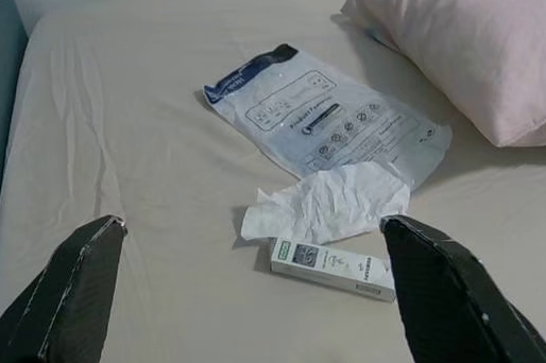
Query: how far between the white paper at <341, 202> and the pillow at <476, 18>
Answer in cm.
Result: about 26.0 centimeters
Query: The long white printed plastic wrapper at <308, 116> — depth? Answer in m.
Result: about 0.620 meters
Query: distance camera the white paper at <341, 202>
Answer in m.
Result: about 0.515 meters
